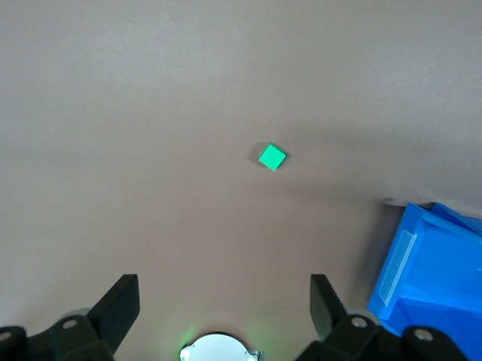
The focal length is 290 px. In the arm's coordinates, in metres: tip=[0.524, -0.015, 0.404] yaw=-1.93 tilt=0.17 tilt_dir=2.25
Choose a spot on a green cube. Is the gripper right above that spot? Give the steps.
Green cube: at (272, 157)
Where the gripper would land: (255, 166)
Error right in the picture ≈ 0.031 m
Error up in the picture ≈ 0.020 m
Picture right, in the arm's axes = (cos(yaw), sin(yaw)) = (cos(-1.93), sin(-1.93)) = (-0.352, -0.936)
Picture up, in the arm's axes = (-sin(yaw), cos(yaw)) = (0.936, -0.352)
Move = error right × picture right + error up × picture up = 0.031 × (-0.352, -0.936) + 0.020 × (0.936, -0.352) = (0.008, -0.036) m
Goal = tip + move = (0.524, -0.015) + (0.008, -0.036) = (0.532, -0.051) m
Length of the move = √(0.008² + (-0.036)²) = 0.037 m
Lined up (within 0.02 m)? 0.037 ≥ 0.02, so no
